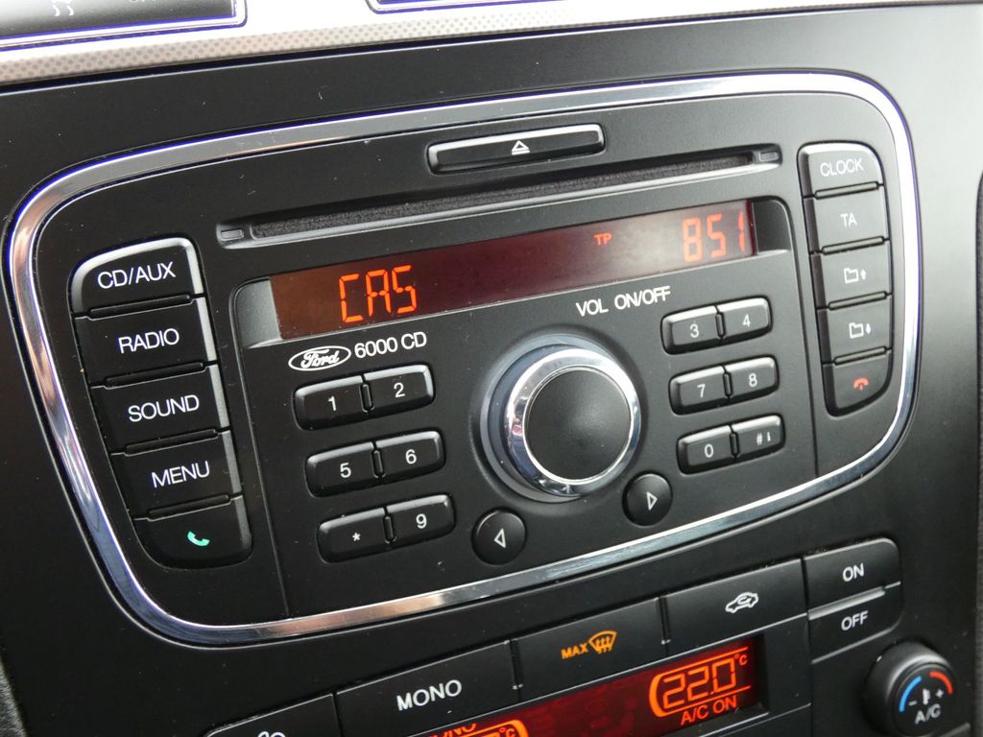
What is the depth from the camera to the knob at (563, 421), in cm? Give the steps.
Edge pixels: (485, 420), (642, 420)
Real span across the line of sight: about 3.7 cm
Apparent span = 642 - 485 = 157 px
Focal length: about 1020 px
Depth = focal length * real span / apparent span = 1020 * 3.7 / 157 = 24.0 cm
